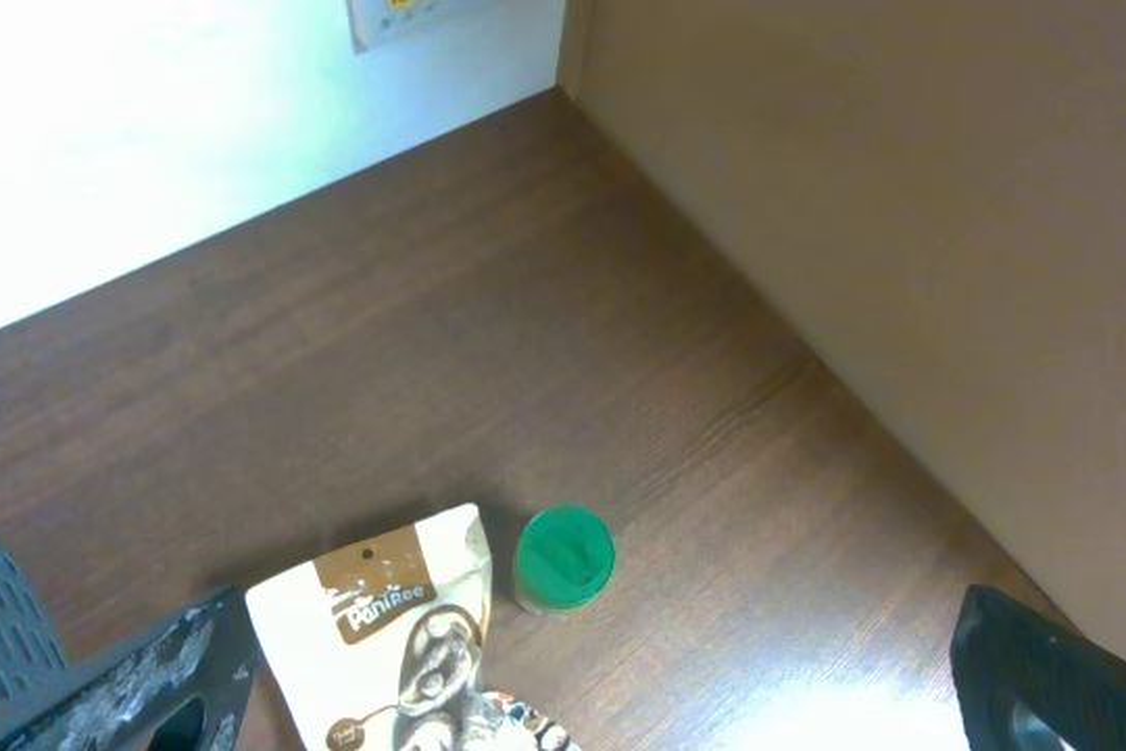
Grasp planning: width of the jar? [cm] Answer in a sentence.
Answer:
The true width of the jar is 6.5 centimetres.
Find the depth of the pouch. [cm] Answer in a sentence.
Answer:
The distance from the camera to the pouch is 46.3 centimetres.
Find the distance between the jar and the camera. [cm] Answer in a sentence.
Answer:
The z-distance from the camera to the jar is 44.9 centimetres.
